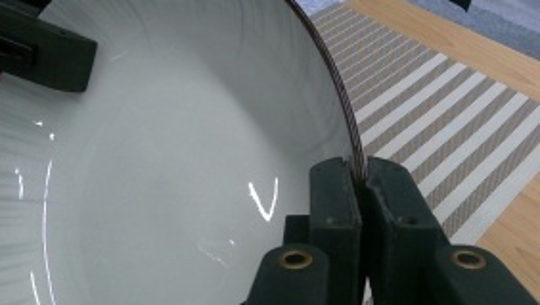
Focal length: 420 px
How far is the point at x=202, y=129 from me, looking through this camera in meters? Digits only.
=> 0.151
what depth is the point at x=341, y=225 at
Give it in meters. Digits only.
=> 0.070
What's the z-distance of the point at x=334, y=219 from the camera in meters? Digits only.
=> 0.072
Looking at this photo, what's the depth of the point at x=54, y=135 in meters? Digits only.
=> 0.185
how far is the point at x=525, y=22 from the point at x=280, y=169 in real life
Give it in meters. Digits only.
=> 1.764
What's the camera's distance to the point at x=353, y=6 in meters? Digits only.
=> 0.498
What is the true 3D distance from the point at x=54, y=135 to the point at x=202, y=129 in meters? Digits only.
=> 0.074
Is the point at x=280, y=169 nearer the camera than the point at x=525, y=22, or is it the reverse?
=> point at x=280, y=169
